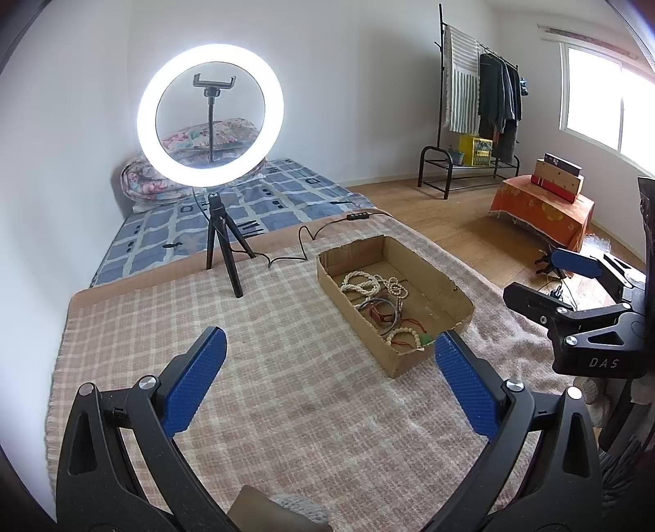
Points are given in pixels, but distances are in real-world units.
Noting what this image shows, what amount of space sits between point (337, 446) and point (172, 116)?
1708 millimetres

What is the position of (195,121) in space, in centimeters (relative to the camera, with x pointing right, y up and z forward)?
(-82.4, 84.3, 123.2)

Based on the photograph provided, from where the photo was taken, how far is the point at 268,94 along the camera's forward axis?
0.35 meters

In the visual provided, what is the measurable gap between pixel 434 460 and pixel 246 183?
1.26m

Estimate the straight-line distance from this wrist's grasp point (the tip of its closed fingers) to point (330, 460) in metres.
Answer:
0.23

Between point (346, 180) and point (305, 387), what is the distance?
6.142 feet

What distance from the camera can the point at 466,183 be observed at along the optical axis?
2.18 meters

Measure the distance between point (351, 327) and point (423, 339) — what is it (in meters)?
0.12

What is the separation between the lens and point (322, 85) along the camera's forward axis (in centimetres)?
148.7

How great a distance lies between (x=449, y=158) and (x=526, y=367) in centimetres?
178.0

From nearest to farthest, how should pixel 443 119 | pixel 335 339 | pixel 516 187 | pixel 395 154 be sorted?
pixel 335 339 < pixel 516 187 < pixel 443 119 < pixel 395 154

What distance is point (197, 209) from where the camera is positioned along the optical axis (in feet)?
3.00

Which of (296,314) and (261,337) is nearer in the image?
(261,337)

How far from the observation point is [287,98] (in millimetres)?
1444

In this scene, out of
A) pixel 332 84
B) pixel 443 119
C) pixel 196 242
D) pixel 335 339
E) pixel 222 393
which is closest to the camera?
pixel 222 393

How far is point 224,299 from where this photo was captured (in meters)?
0.47

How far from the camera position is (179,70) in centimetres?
26.1

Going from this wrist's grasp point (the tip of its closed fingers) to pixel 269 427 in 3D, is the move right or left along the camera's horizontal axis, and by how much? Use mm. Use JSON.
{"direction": "left", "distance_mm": 75}

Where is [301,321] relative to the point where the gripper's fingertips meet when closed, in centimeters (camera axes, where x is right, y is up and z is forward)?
(-4.5, -7.2, 29.0)

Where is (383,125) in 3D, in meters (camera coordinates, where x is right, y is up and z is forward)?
(0.457, 1.099, 1.856)

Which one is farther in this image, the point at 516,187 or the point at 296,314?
the point at 516,187

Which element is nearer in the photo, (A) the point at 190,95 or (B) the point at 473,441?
(B) the point at 473,441

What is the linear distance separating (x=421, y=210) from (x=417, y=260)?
1299 millimetres

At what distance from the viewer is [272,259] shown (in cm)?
57.8

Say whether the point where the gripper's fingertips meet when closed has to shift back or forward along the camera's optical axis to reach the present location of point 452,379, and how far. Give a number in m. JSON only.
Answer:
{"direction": "back", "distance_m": 0.041}

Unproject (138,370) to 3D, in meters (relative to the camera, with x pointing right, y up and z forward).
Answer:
(-0.319, -0.189, 0.304)

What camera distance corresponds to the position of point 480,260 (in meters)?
1.13
